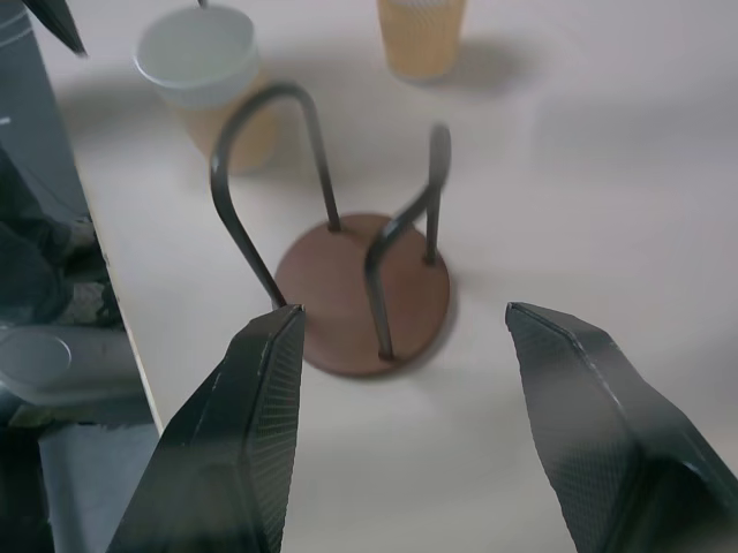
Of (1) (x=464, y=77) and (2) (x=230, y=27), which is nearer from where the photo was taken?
(2) (x=230, y=27)

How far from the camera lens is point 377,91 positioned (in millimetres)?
353

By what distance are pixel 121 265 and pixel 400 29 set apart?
25.0 cm

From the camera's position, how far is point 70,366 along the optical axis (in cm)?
39.7

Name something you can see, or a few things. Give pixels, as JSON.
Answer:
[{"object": "holder", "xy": [363, 287]}]

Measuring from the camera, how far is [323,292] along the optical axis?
0.273 metres

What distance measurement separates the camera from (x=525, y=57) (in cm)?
35.4

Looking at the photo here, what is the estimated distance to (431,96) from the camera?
34.6 centimetres

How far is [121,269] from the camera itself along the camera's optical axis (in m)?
0.305

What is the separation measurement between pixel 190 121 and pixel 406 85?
16.8 centimetres

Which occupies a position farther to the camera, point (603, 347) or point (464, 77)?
point (464, 77)

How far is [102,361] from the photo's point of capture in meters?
0.429

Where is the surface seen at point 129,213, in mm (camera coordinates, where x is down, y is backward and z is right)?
(-46, -326, -169)

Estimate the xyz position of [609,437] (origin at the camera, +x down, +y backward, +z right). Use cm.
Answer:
(2.3, -6.4, 3.5)

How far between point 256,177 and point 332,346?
0.469ft

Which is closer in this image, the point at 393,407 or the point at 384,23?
the point at 393,407

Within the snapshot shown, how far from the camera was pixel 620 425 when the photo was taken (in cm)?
6.1

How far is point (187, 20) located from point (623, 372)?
309 mm
